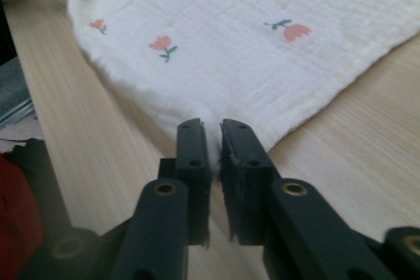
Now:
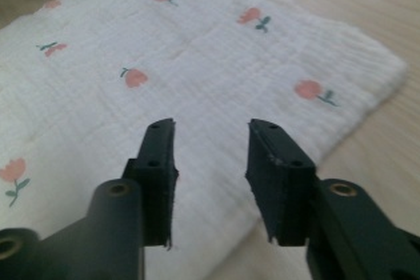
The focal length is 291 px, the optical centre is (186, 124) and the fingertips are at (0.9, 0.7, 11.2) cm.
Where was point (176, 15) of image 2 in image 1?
out of view
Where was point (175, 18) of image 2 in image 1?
out of view
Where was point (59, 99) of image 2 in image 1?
out of view
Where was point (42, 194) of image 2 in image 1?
[189, 54]
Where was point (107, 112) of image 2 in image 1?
out of view
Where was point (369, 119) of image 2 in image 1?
out of view
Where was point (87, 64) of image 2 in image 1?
out of view
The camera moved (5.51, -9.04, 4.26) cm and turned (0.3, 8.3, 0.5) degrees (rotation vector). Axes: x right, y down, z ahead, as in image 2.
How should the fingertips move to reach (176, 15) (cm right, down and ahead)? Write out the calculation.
In image 1: out of view, so can't triangulate
Depth by eye ~ 23.9 cm
Right of the camera = (x - centre x) * depth / focal length = (176 - 186) * 23.9 / 291 = -0.8 cm
Down from the camera = (y - centre y) * depth / focal length = (15 - 124) * 23.9 / 291 = -9.0 cm
Offset = (right, down, depth) - fingertips = (-0.8, -9.0, 23.9) - (0.9, 0.7, 11.2) = (-1.7, -9.7, 12.7) cm
Between the fingers? no
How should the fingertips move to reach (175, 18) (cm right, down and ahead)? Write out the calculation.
In image 1: out of view, so can't triangulate
Depth by eye ~ 23.7 cm
Right of the camera ~ -0.9 cm
Down from the camera ~ -8.8 cm
Offset = (right, down, depth) - fingertips = (-0.9, -8.8, 23.7) - (0.9, 0.7, 11.2) = (-1.8, -9.5, 12.5) cm
Between the fingers? no
